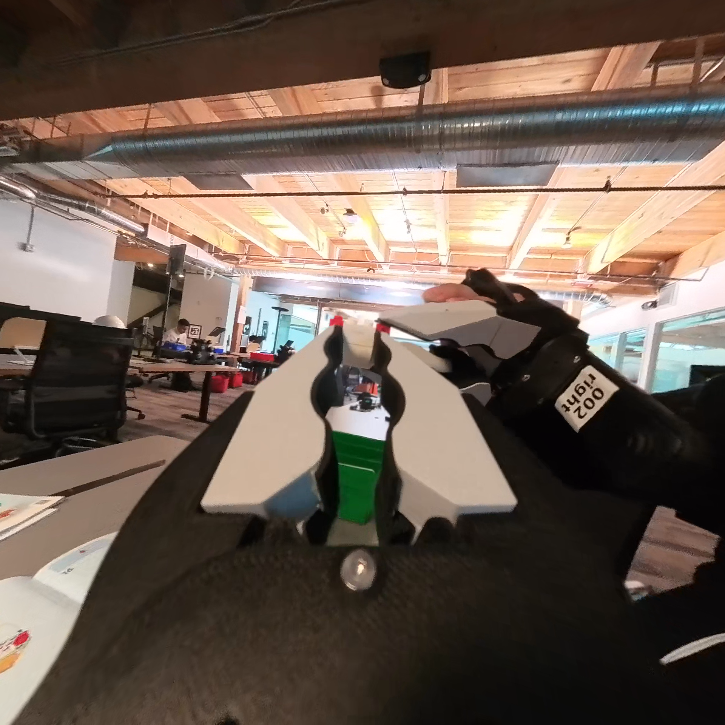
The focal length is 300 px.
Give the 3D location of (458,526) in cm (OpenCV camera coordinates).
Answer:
(1.9, 3.3, 6.2)

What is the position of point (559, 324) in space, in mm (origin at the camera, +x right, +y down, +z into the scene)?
(122, -23, 188)

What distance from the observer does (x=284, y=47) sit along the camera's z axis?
1.977 meters

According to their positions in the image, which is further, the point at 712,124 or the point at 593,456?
the point at 712,124

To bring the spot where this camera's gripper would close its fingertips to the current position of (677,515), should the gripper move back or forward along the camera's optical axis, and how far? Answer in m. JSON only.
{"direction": "forward", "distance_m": 0.034}

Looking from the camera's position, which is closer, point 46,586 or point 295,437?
point 295,437

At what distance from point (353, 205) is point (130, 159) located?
2.478 m

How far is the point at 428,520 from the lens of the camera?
65 millimetres

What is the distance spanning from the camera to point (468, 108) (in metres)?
2.014

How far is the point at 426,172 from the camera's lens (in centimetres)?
375.0

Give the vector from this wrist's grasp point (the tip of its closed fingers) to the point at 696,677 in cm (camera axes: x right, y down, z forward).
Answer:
(18.9, 19.4, 2.0)

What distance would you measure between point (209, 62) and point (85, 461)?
2.835 m

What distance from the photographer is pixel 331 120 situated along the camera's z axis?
7.515ft

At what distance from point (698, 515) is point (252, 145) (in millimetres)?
3227

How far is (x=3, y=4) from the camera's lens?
246.7cm

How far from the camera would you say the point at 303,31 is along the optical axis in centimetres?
193.6

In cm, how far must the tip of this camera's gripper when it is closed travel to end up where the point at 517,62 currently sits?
335.4

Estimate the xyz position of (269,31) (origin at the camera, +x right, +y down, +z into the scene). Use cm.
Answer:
(-61.4, -218.2, 200.5)

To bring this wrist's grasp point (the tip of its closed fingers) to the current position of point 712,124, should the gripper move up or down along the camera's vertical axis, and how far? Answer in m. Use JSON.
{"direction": "up", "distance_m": 1.338}

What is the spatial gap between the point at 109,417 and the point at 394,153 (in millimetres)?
2711

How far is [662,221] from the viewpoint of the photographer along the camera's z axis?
137.09 inches

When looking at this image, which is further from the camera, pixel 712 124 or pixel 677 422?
pixel 712 124

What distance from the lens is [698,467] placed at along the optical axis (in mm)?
149

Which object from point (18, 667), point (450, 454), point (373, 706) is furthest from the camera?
point (18, 667)

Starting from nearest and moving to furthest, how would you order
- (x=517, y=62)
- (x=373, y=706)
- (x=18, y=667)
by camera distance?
(x=373, y=706) → (x=18, y=667) → (x=517, y=62)

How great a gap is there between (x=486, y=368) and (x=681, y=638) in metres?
0.209

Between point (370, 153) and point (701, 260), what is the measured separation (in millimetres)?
5328
